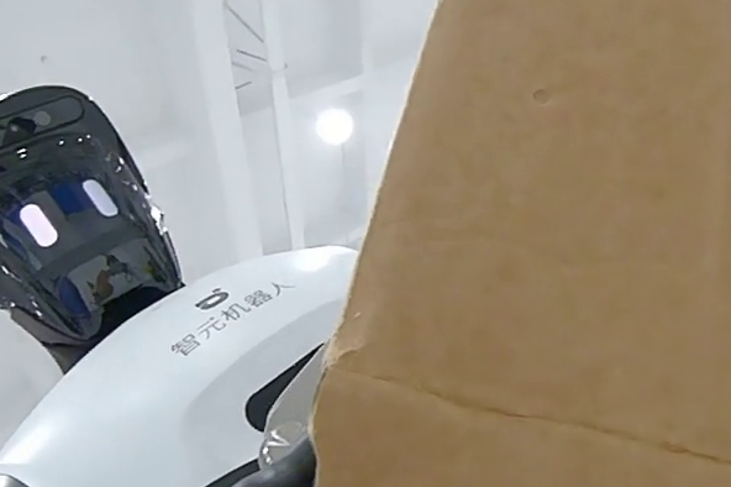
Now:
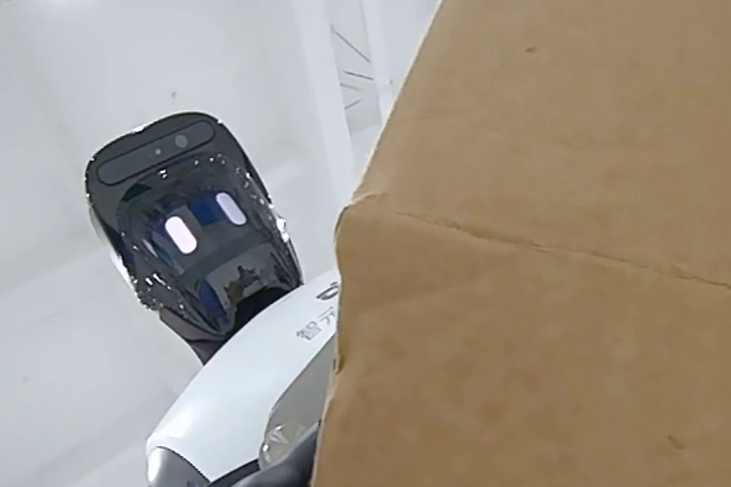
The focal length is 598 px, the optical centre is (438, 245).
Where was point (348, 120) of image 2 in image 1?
[239, 102]
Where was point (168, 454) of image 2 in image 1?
[13, 482]
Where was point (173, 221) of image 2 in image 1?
[30, 209]
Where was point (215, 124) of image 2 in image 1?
[85, 101]
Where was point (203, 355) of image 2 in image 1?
[62, 361]
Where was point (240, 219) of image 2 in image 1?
[110, 210]
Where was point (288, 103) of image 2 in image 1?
[173, 79]
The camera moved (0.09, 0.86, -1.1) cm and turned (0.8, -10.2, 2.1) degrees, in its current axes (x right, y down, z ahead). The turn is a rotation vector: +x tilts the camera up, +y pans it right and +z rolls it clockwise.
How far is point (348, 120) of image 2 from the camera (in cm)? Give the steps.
Same point in image 1: (239, 102)
Lens distortion: small
With the camera's turn undone = (239, 102) rotated by (-0.8, 10.2, -2.1) degrees = (348, 122)
Shift in y = 122 - 120 = 2 px, too small to triangulate
Depth ≈ 362.7 cm
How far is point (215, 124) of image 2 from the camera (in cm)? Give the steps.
Same point in image 1: (85, 101)
Lens distortion: small
With the camera's turn undone = (85, 101) rotated by (-0.8, 10.2, -2.1) degrees = (213, 131)
Shift in y = 131 - 124 = 7 px, too small to triangulate
Depth ≈ 57.6 cm
